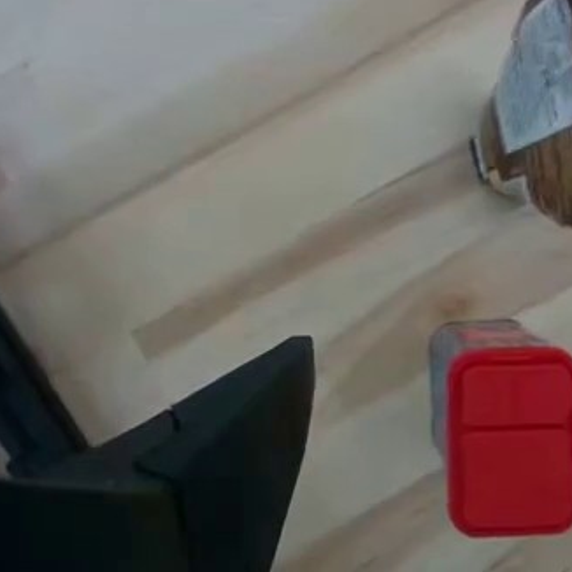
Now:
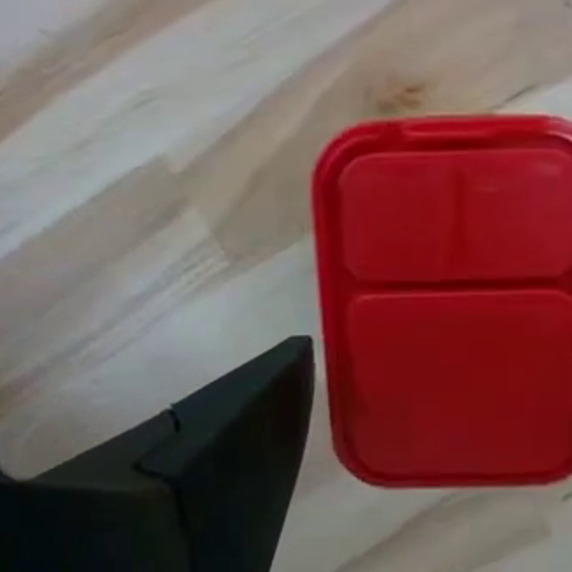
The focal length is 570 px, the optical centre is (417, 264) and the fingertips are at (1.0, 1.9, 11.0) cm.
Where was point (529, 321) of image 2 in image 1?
[552, 447]
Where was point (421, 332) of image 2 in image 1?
[500, 454]
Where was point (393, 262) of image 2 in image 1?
[487, 418]
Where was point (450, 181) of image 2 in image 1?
[511, 380]
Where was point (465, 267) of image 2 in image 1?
[518, 419]
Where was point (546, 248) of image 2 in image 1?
[559, 410]
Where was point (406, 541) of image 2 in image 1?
out of view
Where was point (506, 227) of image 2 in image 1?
[539, 401]
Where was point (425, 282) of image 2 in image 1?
[501, 428]
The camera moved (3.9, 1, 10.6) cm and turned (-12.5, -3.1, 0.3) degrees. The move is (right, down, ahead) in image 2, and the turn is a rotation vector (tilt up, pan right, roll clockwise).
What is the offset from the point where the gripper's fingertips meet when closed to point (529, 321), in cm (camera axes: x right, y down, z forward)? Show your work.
Match in image 1: (552, 447)
Lens distortion: small
Corrected for the turn = (552, 447) rotated by (12.5, 3.1, -0.3) degrees = (579, 318)
Disparity in x = 579 - 529 = 50 px
Pixels from centre = 579 - 417 = 162 px
Depth = (focal length * move right - pixels from centre * move ahead) / disparity = (570 * 3.9 - 162 * 10.6) / 50 = (2223 - 1717.2) / 50 = 505.8 / 50 = 10.1 cm
Right of the camera = (x - centre x) * depth / focal length = (529 - 417) * 10.1 / 570 = 2.0 cm
Down from the camera = (y - centre y) * depth / focal length = (321 - 264) * 10.1 / 570 = 1.0 cm
From the fingertips = (right, down, depth) - fingertips = (2.0, 1.0, 10.1) - (1.0, 1.9, 11.0) = (1.0, -0.9, -0.9) cm
Between the fingers? maybe
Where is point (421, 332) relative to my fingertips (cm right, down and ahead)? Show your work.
Match in image 1: (500, 454)
Lens distortion: small
Corrected for the turn = (500, 454) rotated by (12.5, 3.1, -0.3) degrees = (528, 324)
Disparity in x = 528 - 421 = 107 px
Pixels from centre = 528 - 417 = 111 px
Depth = (focal length * move right - pixels from centre * move ahead) / disparity = (570 * 3.9 - 111 * 10.6) / 107 = (2223 - 1176.6) / 107 = 1046.4 / 107 = 9.8 cm
Right of the camera = (x - centre x) * depth / focal length = (421 - 417) * 9.8 / 570 = 0.1 cm
Down from the camera = (y - centre y) * depth / focal length = (332 - 264) * 9.8 / 570 = 1.2 cm
From the fingertips = (right, down, depth) - fingertips = (0.1, 1.2, 9.8) - (1.0, 1.9, 11.0) = (-0.9, -0.7, -1.2) cm
Between the fingers? maybe
